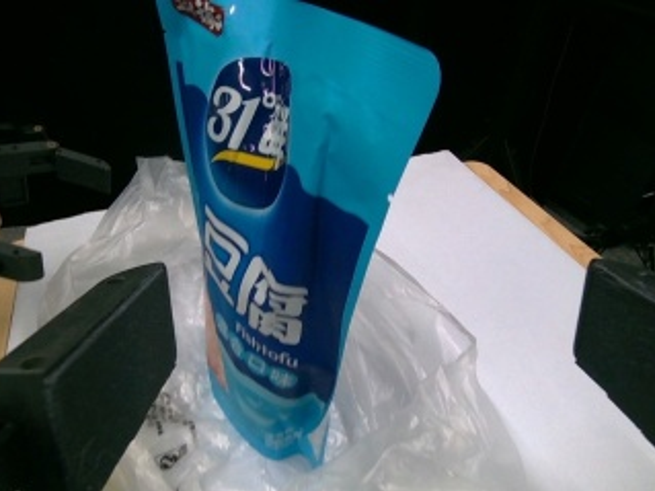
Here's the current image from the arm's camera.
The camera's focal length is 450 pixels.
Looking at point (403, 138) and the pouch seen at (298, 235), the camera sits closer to point (403, 138).
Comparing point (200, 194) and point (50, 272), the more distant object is point (50, 272).
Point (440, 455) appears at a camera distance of 0.223 meters.
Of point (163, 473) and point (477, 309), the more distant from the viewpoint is point (477, 309).
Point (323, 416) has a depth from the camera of 0.233 meters.
